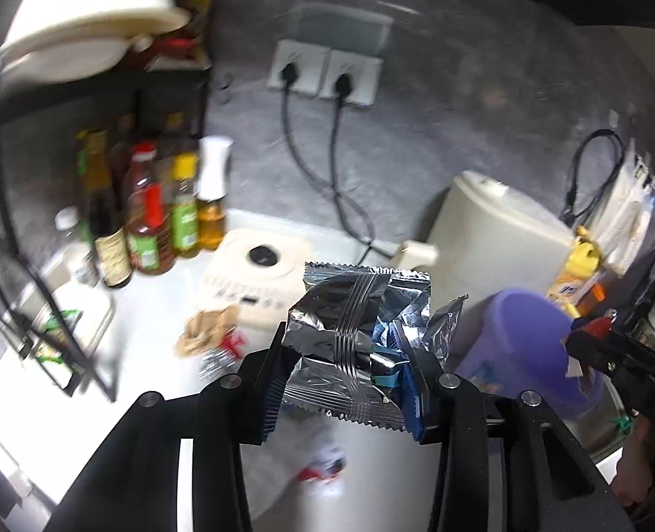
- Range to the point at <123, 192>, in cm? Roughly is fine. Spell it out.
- Thirty-three centimetres
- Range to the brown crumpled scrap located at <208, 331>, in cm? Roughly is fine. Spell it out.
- Thirty-four centimetres
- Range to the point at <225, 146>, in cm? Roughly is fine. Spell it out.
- Forty-one centimetres
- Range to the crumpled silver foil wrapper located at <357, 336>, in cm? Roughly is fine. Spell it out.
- Nine centimetres
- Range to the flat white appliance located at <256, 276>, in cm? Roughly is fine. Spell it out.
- Forty-four centimetres
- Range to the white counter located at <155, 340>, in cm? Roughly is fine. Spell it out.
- Thirty-three centimetres
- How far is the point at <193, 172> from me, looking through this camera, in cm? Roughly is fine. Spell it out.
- Forty centimetres
